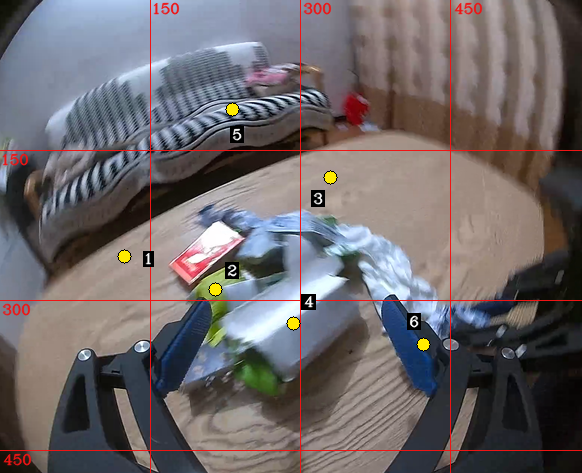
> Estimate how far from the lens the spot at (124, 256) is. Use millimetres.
approximately 317 millimeters
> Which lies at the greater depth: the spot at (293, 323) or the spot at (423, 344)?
the spot at (293, 323)
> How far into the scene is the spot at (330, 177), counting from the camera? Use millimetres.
approximately 420 millimeters
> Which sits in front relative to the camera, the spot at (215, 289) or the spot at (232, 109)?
the spot at (215, 289)
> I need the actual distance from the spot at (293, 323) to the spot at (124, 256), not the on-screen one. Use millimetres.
approximately 333 millimeters
